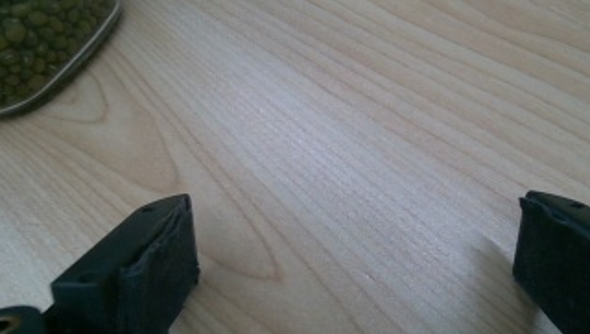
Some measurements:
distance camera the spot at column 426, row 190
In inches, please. I'd estimate 4.6 in.
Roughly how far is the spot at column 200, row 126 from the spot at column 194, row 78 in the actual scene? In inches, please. My estimate is 0.8 in.
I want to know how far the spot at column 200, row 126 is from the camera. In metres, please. That's 0.135 m.
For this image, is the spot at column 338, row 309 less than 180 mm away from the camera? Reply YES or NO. YES.
